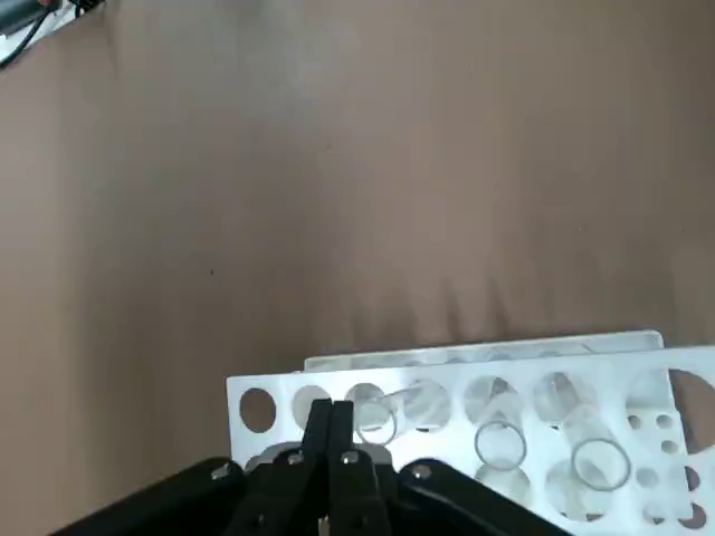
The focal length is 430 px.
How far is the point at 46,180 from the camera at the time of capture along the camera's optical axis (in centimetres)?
43.5

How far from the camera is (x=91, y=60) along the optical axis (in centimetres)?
42.5

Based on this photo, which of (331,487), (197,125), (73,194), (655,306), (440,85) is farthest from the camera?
(73,194)

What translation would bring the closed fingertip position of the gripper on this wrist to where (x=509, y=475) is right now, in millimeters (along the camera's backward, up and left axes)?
(-20, -29, -70)

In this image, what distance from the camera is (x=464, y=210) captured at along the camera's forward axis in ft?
0.93

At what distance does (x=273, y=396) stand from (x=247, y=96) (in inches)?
9.88

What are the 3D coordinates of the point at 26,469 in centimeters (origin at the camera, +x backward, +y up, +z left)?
(-40.8, -18.9, 31.5)

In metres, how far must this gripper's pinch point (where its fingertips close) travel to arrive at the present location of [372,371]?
0.05

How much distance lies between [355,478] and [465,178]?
0.23 meters

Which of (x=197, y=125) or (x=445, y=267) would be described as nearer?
(x=445, y=267)

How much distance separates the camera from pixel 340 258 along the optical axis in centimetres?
31.2

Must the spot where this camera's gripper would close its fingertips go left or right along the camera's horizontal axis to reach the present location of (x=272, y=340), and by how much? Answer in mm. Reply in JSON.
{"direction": "left", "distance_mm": 57}

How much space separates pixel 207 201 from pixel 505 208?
0.772 feet

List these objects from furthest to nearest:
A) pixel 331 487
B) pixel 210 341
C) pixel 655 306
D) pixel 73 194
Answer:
1. pixel 73 194
2. pixel 210 341
3. pixel 655 306
4. pixel 331 487

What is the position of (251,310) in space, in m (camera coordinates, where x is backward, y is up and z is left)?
(-0.334, -0.032, 0.083)

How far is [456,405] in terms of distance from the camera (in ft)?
0.60

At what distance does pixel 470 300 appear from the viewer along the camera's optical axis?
277mm

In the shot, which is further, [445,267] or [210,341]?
[210,341]

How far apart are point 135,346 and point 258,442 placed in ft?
0.69

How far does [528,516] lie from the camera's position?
8.7 centimetres

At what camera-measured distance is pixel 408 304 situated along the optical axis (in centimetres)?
29.1

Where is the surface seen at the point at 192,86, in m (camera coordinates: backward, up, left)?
(-0.375, 0.160, 0.145)

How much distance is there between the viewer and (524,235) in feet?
0.88

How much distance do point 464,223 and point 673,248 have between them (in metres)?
0.12

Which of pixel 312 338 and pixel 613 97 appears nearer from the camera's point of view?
pixel 613 97

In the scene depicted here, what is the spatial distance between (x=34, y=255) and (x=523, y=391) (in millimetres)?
475

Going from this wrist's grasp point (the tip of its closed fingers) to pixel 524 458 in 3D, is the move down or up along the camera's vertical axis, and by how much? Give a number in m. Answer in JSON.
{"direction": "down", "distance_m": 0.021}
